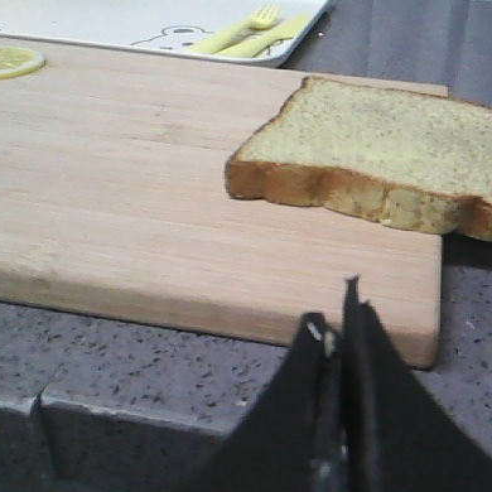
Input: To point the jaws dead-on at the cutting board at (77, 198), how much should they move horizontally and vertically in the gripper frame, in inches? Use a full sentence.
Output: The alignment correction needed for the cutting board at (77, 198) in the end effector's frame is 4.3 in left and 1.0 in down.
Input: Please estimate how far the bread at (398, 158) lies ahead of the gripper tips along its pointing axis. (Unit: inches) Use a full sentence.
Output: The fingertips would draw level with the bread at (398, 158) after a forward move of 6.4 in.
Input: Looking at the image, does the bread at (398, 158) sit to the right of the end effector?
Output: Yes.
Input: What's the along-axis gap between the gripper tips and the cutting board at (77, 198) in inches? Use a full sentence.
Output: Along the tool axis, the cutting board at (77, 198) sits beyond the tool tip by 5.8 in.
